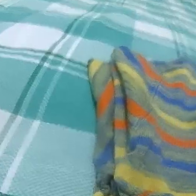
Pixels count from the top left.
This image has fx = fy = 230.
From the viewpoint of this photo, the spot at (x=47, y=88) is 21.9 centimeters away.
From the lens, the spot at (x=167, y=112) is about 20.3 centimeters away.
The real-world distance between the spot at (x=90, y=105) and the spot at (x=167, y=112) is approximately 7.0 centimeters.
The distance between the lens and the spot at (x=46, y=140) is 17.1 centimeters.
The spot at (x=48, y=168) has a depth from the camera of 15.1 centimeters.
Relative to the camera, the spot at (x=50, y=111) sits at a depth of 19.7 centimeters.
